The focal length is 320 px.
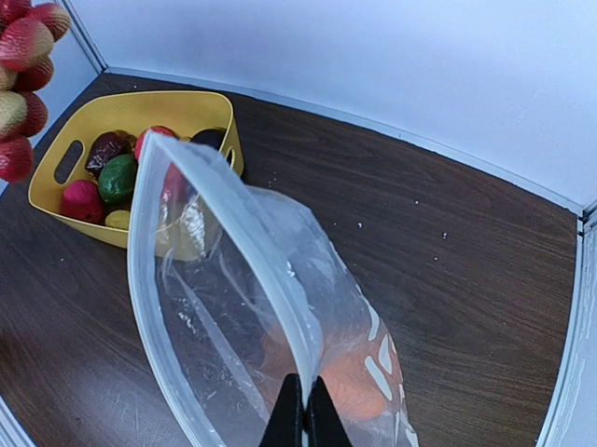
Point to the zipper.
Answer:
(233,219)

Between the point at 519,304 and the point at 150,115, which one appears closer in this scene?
the point at 519,304

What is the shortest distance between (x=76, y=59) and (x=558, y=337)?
1172 millimetres

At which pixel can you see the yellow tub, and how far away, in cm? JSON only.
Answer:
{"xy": [131, 110], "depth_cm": 42.9}

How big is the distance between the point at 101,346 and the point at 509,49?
2.120ft

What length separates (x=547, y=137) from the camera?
340mm

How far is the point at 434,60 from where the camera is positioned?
1.145ft

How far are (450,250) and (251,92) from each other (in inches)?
16.72

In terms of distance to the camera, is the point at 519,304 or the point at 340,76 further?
the point at 340,76

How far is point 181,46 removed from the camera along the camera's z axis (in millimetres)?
526

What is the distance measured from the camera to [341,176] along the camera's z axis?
435mm

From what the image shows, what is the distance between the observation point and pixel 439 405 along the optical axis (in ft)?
0.946

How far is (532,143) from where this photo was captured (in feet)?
1.194

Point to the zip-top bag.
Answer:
(233, 307)

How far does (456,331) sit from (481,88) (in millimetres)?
309

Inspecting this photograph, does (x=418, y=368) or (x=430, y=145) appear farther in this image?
(x=430, y=145)

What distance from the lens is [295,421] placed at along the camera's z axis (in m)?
0.066

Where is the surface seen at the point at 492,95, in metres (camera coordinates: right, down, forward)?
(0.250, -0.167, 0.344)

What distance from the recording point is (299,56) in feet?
1.464

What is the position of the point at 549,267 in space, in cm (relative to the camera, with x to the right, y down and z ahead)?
(34.0, 6.4, 34.1)
